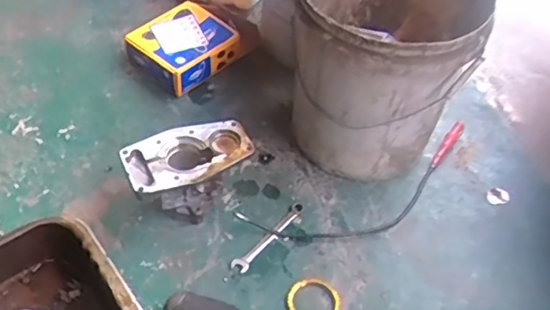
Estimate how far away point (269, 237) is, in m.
0.989
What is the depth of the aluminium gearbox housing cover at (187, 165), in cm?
99.2
